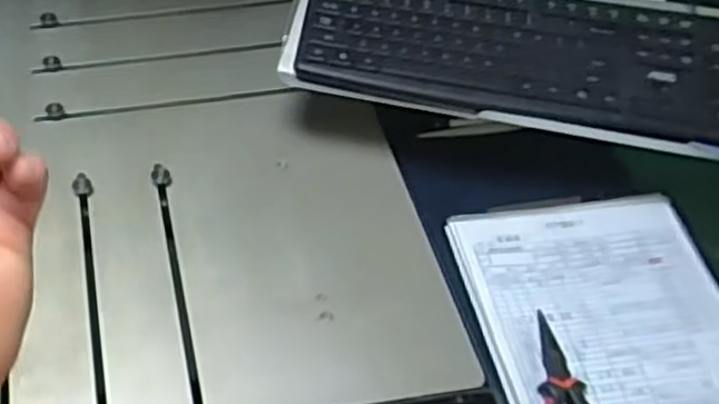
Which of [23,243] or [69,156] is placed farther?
[69,156]

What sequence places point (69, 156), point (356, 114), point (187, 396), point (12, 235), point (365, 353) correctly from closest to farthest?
point (12, 235)
point (187, 396)
point (365, 353)
point (69, 156)
point (356, 114)

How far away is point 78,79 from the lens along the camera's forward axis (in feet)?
2.876

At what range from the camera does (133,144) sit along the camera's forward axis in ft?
2.727

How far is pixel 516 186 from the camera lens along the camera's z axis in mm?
882

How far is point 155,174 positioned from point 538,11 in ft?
1.319

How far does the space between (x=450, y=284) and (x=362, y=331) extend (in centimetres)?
10.0

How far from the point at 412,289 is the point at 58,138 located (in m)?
0.390

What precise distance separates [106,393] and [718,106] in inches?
23.25

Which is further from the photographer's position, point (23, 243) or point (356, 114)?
point (356, 114)

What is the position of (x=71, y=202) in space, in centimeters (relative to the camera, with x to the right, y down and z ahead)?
(-28.2, 0.0, 77.2)

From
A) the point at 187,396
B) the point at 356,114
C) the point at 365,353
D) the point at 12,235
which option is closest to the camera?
the point at 12,235

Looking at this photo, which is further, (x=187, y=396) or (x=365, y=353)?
(x=365, y=353)

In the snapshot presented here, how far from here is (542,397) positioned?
717 millimetres

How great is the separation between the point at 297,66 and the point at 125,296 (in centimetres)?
27.0

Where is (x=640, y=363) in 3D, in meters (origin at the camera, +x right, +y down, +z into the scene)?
(0.231, 0.138, 0.756)

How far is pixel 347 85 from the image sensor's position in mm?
786

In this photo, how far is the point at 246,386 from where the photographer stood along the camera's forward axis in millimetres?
682

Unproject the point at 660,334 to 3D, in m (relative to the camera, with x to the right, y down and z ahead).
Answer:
(0.255, 0.117, 0.784)

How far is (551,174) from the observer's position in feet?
2.905

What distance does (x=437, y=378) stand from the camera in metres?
0.726

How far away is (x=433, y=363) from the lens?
2.414ft

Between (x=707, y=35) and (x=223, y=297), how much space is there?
0.510 metres
